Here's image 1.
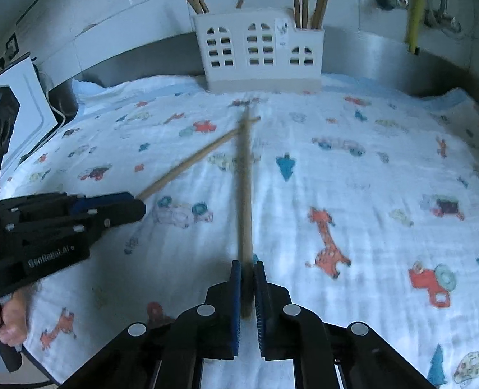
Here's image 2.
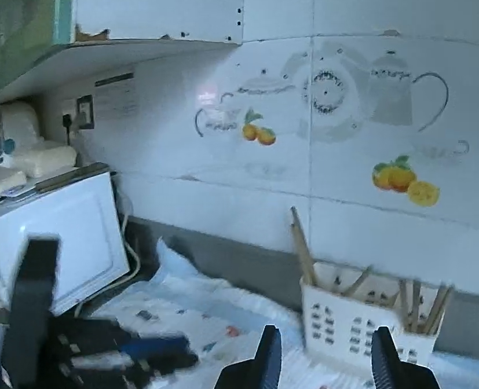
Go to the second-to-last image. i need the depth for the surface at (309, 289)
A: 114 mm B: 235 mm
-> A: 114 mm
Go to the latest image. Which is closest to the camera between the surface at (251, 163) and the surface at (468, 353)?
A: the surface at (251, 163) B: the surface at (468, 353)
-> B: the surface at (468, 353)
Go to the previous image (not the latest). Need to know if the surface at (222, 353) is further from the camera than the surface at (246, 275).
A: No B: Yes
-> A: No
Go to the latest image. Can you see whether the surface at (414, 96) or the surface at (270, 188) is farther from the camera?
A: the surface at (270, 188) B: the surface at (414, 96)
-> A: the surface at (270, 188)
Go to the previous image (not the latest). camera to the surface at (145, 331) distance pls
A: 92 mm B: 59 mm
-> B: 59 mm
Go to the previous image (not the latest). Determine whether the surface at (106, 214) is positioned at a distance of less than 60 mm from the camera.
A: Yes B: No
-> B: No
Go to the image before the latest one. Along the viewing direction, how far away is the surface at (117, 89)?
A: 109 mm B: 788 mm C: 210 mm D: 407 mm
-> D: 407 mm
